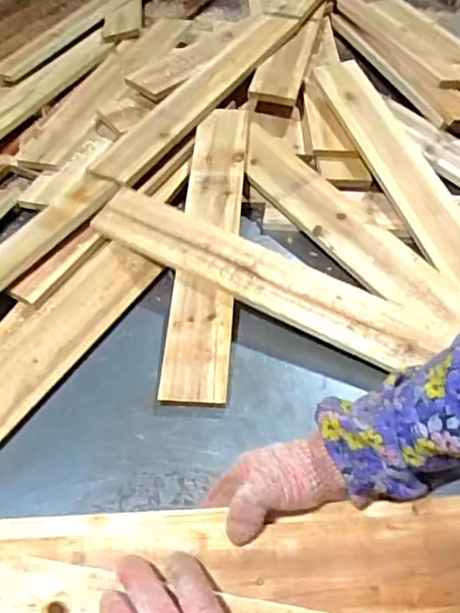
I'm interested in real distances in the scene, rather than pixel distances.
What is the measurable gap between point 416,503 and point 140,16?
1.271 metres

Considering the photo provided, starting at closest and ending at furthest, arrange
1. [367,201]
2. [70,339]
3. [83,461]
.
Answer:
[83,461]
[70,339]
[367,201]

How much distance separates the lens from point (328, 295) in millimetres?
703

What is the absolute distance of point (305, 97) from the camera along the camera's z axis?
960 millimetres

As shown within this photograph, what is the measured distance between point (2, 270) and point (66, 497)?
0.320 meters

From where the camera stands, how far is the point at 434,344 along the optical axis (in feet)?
2.139

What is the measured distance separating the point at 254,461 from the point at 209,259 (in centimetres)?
31.7

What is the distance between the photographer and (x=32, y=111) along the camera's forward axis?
3.533 ft

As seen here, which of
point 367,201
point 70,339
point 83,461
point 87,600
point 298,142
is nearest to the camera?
point 87,600

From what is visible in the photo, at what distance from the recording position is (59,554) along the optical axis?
1.498 feet

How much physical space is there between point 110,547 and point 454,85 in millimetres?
907

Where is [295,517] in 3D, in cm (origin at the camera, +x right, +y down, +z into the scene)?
(5.4, 17.6, 47.7)

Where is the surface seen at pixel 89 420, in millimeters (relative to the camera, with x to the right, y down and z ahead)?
(-163, 133, 666)

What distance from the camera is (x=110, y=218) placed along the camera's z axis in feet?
2.605

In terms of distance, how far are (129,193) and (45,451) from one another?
375 mm

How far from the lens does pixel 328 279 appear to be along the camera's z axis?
2.354 feet

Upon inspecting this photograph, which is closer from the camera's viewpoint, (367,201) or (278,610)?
(278,610)

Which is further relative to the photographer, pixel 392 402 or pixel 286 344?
pixel 286 344

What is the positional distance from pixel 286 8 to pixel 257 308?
62.9 centimetres

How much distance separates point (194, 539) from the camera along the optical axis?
0.463 metres

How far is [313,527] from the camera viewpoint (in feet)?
1.534

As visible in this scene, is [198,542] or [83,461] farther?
[83,461]

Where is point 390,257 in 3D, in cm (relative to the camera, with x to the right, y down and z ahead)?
(21.3, -6.5, 75.4)
